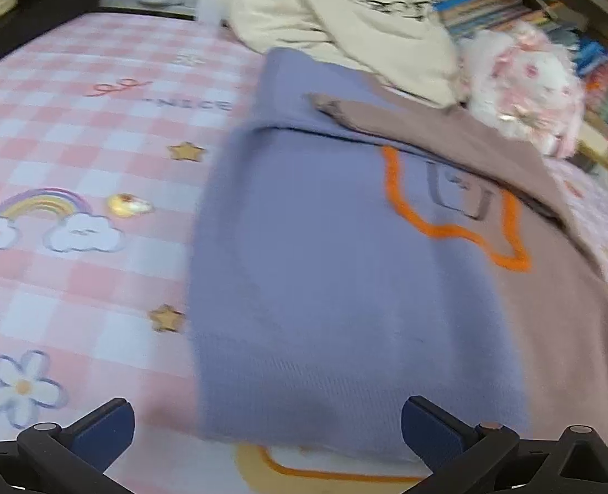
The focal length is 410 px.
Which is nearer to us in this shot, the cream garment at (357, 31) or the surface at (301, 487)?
The nearer one is the surface at (301, 487).
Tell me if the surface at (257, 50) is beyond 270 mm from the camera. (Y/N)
Y.
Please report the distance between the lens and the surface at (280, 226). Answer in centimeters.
Close to 24 cm.
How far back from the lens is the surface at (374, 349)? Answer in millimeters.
About 203 mm from the camera.
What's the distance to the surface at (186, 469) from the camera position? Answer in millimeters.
Approximately 140 mm.
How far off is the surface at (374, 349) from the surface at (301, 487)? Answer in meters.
Approximately 0.08 m.
